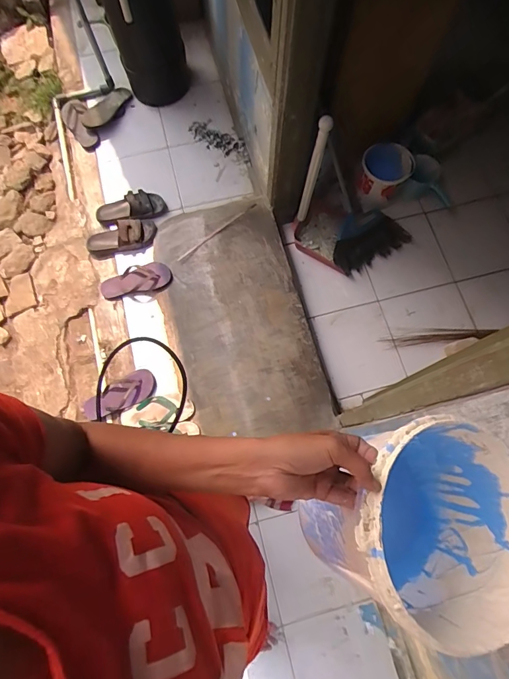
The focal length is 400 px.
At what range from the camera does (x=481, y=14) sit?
123.8cm

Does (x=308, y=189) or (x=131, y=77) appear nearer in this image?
(x=308, y=189)

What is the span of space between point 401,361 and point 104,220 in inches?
50.50

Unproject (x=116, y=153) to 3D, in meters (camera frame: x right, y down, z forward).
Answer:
(-0.583, -0.784, 1.672)

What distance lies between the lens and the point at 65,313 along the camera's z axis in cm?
152.0

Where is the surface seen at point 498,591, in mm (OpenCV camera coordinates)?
(257, 266, 416)

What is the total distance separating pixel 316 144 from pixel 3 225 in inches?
51.19

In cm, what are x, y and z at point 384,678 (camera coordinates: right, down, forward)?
(38.5, 100.5, 117.3)

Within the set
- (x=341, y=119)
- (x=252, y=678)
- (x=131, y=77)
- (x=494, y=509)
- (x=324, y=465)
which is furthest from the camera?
(x=131, y=77)

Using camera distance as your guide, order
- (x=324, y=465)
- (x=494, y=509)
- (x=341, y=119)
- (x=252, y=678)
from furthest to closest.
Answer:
(x=341, y=119) → (x=252, y=678) → (x=494, y=509) → (x=324, y=465)

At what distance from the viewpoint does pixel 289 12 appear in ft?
2.81

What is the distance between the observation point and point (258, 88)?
1.28 meters

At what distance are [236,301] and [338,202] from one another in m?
0.65

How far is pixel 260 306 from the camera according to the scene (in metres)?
1.40

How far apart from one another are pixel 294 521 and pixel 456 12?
167.8cm

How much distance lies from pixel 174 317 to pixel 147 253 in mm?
274

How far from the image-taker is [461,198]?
1732 millimetres

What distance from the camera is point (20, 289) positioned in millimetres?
1561

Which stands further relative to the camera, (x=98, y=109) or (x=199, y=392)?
(x=98, y=109)

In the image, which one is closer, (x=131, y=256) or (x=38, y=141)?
(x=131, y=256)

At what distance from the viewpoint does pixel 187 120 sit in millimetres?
1685

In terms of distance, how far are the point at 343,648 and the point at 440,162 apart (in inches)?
71.49

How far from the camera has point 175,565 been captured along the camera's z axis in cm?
26.5
